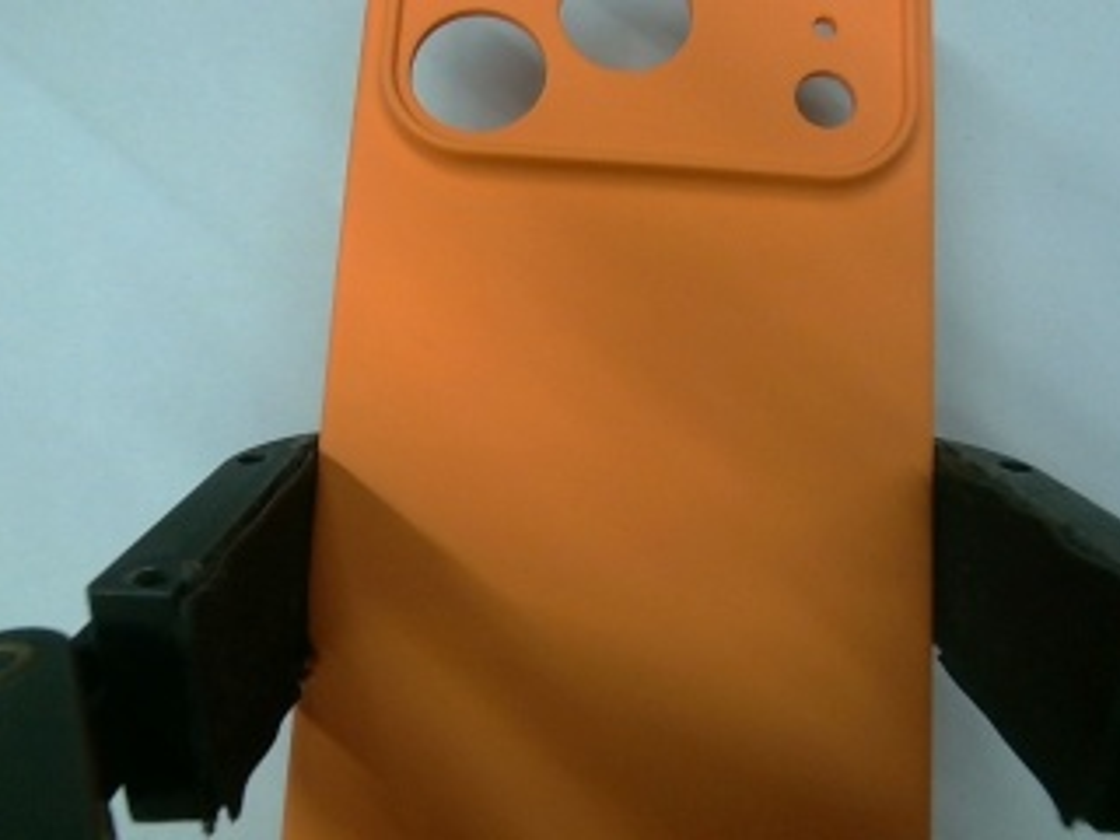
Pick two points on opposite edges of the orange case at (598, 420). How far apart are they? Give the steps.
Physical size ~ 6.5 cm
Opposite edges: (327, 420), (929, 420)
Apparent size = 929 - 327 = 602 px
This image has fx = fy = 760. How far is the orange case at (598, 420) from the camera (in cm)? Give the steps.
Depth = focal length * physical size / apparent size = 760 * 6.5 / 602 = 8.2 cm
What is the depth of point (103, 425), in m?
0.126
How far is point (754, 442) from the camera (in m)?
0.080
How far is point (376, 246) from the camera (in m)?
0.083
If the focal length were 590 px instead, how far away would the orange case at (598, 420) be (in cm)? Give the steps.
Depth = focal length * physical size / apparent size = 590 * 6.5 / 602 = 6.4 cm
